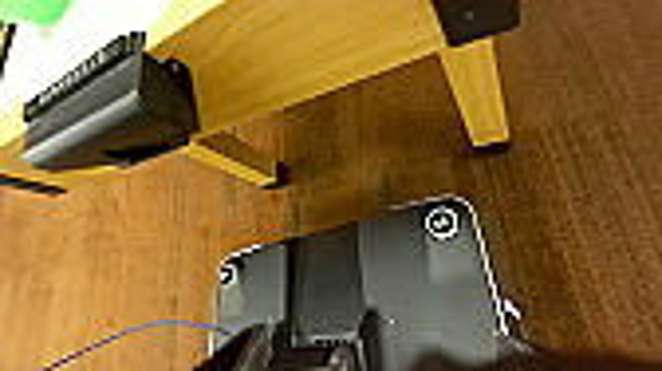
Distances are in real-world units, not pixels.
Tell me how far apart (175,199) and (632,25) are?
162.3 cm

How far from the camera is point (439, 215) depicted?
635 mm

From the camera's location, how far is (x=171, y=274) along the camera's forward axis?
143.7cm

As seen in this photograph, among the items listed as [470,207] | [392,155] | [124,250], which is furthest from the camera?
[124,250]

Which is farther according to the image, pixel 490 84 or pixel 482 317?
pixel 490 84

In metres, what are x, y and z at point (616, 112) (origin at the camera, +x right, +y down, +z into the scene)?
(0.629, -0.161, 0.780)

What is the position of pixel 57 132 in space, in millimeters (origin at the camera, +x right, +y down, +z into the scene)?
(-270, -53, 351)

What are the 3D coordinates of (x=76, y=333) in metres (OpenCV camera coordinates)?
(-1.203, 0.703, 1.686)

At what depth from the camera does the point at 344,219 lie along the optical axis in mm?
1066

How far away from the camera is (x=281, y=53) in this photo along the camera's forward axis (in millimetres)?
312

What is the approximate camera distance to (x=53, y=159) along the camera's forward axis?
37.4cm

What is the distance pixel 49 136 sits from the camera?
359mm

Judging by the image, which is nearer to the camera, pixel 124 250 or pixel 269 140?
pixel 269 140

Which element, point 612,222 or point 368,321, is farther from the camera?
point 612,222

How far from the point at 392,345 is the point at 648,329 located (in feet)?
1.629

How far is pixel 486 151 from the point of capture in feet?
2.960

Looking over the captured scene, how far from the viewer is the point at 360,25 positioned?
281 millimetres

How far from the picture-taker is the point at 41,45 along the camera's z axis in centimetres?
54.0

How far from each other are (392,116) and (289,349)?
720 mm

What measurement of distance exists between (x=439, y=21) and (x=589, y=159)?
70.9cm

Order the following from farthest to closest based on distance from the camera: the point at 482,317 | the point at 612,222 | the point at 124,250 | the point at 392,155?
the point at 124,250 → the point at 392,155 → the point at 612,222 → the point at 482,317

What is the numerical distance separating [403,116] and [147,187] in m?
1.291

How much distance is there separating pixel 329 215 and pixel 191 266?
0.646m
